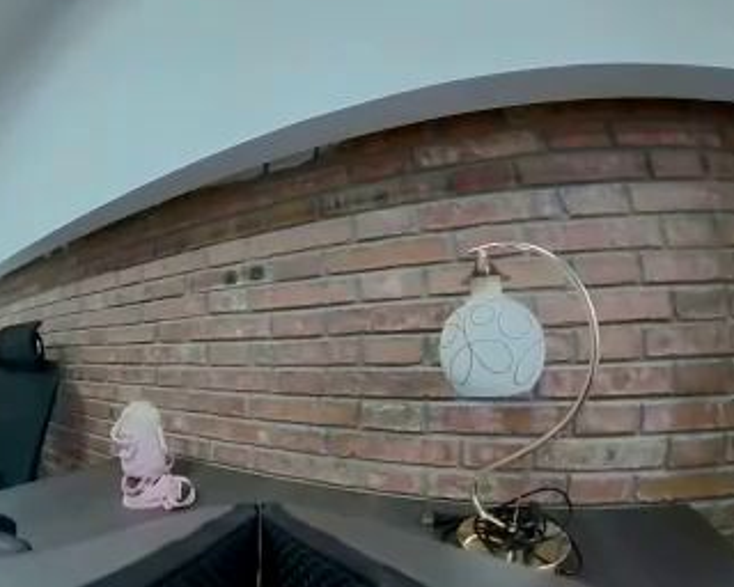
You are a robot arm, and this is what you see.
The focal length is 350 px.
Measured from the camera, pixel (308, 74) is 22.5 inches away.
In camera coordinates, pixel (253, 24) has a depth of 24.4 inches.
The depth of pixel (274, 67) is 23.4 inches.
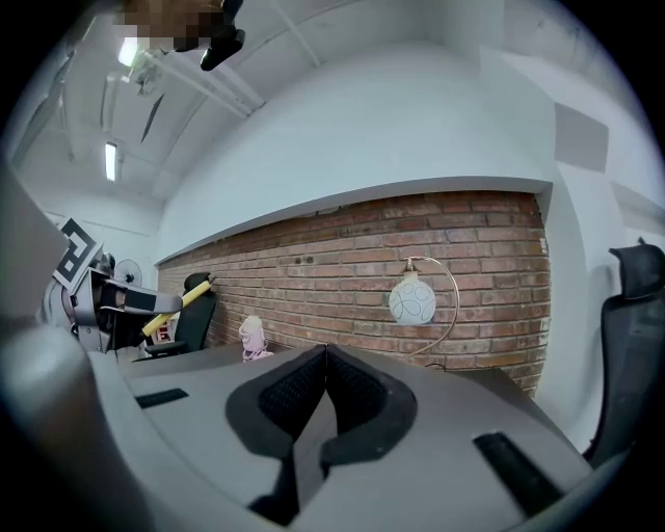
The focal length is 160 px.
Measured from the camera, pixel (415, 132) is 17.5 inches away.
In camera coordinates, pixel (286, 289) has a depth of 30.9 inches.
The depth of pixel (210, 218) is 38.3 inches.
